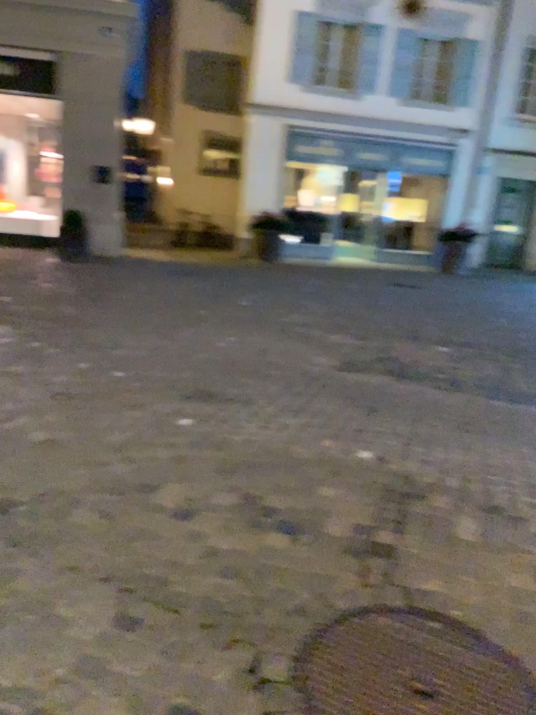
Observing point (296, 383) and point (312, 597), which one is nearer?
point (312, 597)

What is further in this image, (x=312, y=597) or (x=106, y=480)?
(x=106, y=480)

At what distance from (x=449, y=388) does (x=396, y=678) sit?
3.16m

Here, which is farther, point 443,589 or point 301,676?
point 443,589

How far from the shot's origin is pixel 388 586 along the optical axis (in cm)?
216

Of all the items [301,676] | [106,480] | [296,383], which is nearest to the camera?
[301,676]

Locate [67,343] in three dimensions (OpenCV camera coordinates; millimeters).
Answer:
(-1582, -48, 4738)

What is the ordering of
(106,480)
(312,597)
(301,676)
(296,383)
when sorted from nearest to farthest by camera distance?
(301,676) → (312,597) → (106,480) → (296,383)

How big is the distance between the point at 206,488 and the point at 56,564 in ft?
2.56

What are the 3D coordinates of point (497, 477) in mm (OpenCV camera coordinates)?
(1188, 660, 3092)

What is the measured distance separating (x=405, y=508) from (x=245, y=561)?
0.84 meters

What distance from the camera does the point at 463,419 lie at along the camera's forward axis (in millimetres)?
3977

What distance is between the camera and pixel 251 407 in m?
3.79

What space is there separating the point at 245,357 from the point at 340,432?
5.15 ft

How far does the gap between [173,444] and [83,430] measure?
496 millimetres

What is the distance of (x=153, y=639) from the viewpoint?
1.81 metres

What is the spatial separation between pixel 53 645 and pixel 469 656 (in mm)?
1261

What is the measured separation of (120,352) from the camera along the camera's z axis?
4.67 m

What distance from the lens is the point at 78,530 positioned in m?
2.33

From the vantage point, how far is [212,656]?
1771 mm

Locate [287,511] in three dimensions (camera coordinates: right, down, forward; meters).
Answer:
(0.09, 0.70, 2.60)

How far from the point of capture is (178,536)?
7.71ft

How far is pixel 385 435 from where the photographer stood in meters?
3.53
